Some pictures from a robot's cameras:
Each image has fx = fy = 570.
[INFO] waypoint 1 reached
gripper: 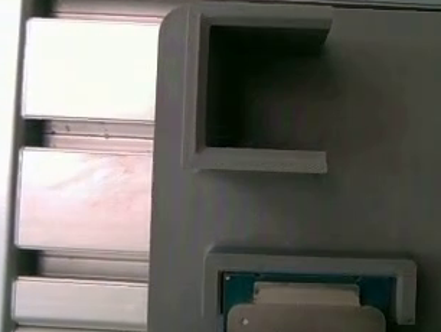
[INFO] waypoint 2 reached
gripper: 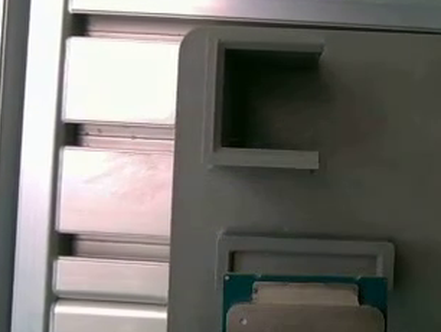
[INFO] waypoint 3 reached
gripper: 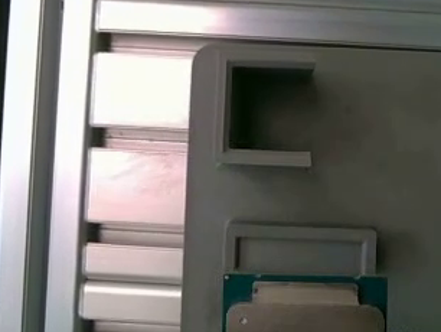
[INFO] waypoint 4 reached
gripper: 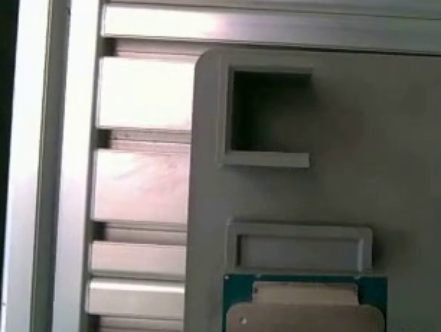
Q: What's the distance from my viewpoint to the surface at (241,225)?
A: The surface at (241,225) sits about 9.0 inches away.
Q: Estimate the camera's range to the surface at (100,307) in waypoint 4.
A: That's 10.0 inches.
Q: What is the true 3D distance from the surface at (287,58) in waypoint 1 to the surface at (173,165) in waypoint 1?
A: approx 1.8 inches
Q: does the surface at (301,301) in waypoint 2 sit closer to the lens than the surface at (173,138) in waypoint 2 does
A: yes
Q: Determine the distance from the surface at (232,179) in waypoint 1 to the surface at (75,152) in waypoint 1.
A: My estimate is 2.0 inches.
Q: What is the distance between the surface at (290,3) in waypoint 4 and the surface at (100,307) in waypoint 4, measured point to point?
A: About 6.1 inches.
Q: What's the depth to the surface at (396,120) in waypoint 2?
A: 7.7 inches from the camera.
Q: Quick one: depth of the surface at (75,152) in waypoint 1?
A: 7.1 inches, roughly.
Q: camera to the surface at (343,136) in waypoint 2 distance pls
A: Roughly 7.7 inches.
